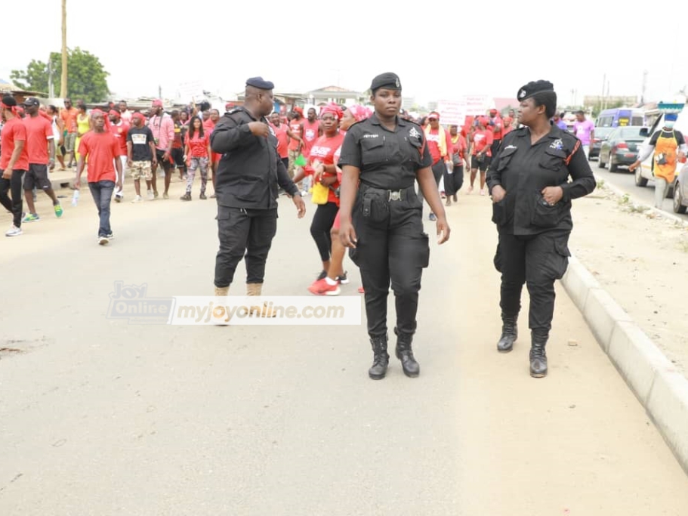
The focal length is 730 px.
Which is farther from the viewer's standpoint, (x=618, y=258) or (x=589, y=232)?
(x=589, y=232)

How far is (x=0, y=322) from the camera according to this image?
5.94 m

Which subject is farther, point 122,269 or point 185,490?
point 122,269

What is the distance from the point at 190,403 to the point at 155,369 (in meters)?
0.69

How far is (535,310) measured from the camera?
4.90 m

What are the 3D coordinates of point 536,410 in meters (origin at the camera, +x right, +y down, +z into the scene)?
(1.11, 0.88, 4.21)

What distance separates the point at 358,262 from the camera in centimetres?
474

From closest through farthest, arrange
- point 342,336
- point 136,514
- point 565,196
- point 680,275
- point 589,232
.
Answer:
point 136,514, point 565,196, point 342,336, point 680,275, point 589,232

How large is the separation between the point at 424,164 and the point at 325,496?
227cm

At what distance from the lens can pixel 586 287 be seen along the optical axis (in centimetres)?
646

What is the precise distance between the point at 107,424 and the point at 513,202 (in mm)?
2849

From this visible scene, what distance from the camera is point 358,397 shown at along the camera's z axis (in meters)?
4.43

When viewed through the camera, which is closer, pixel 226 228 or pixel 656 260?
pixel 226 228

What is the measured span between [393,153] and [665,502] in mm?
2405

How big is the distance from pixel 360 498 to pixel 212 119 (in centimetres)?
1214

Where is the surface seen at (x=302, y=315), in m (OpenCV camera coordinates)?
(-0.36, 0.50, 6.35)

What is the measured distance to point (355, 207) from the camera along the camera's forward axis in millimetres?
4668

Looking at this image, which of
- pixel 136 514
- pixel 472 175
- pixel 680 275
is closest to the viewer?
pixel 136 514

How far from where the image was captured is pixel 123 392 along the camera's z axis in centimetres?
446

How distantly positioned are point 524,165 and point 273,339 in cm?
227

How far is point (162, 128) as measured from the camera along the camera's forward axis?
15.5 m

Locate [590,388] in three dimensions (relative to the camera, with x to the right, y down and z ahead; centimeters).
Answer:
(155, 82, 456)

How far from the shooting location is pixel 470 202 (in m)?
15.2
